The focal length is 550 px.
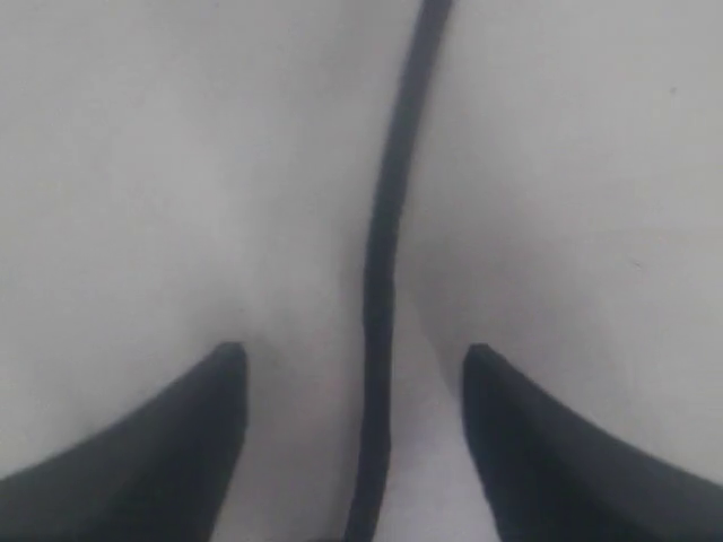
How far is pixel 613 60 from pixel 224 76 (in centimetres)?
8.8

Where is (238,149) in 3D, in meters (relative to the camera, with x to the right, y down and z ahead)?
(-0.028, -0.023, 0.130)

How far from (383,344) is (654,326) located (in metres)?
0.062

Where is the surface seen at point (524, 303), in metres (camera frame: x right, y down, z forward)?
(0.038, 0.013, 0.129)

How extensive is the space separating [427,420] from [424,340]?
0.062 ft

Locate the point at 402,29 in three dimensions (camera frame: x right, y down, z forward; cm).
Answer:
(1.0, -4.9, 12.7)

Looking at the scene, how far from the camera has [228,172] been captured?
131 millimetres

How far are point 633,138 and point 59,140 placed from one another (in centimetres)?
13.2

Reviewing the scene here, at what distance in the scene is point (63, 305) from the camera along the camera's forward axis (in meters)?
0.134

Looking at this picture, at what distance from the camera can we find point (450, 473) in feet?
0.432

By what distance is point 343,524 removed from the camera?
0.438ft

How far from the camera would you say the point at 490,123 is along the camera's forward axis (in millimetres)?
127

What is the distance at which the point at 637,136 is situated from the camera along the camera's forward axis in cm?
12.6

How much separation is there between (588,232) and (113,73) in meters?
0.115

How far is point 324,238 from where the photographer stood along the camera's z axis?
0.130m

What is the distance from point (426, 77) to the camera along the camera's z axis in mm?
128

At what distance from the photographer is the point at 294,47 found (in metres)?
0.129

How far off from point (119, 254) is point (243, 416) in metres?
0.050
